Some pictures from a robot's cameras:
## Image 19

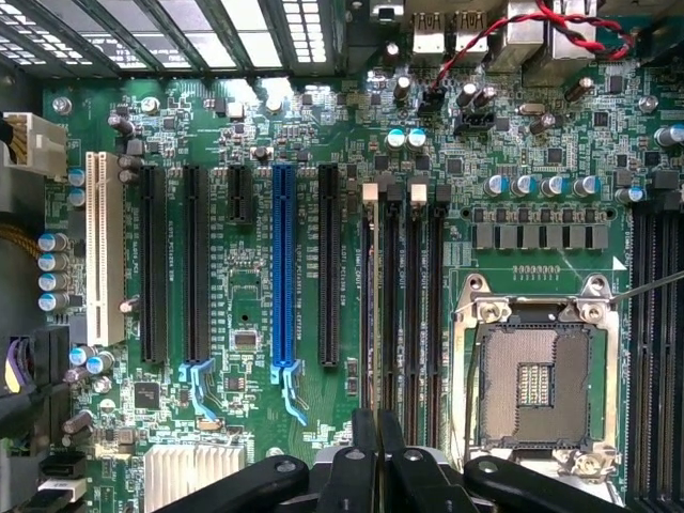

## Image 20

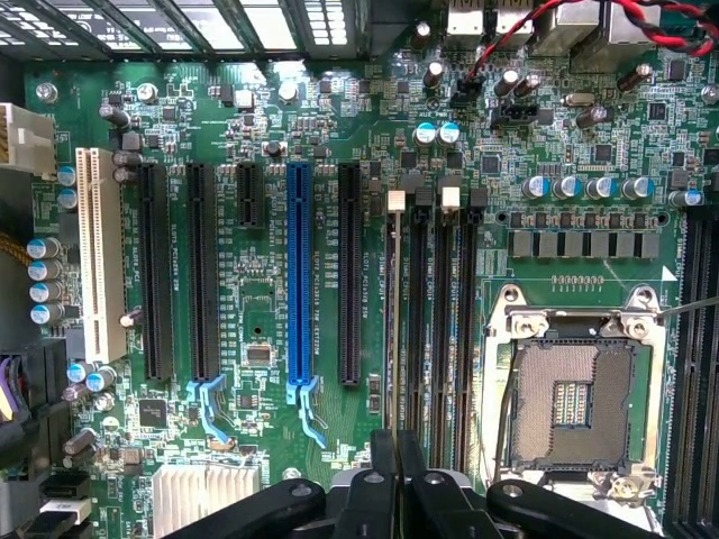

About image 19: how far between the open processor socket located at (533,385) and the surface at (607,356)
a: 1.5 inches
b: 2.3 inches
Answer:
a
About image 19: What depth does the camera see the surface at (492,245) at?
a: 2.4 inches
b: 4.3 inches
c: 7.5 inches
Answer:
c
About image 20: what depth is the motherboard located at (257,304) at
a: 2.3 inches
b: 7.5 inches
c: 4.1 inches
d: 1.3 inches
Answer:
b
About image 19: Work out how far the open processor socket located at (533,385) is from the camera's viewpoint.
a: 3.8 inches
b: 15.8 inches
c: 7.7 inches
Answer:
c
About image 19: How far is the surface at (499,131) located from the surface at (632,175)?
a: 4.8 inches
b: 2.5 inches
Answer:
b
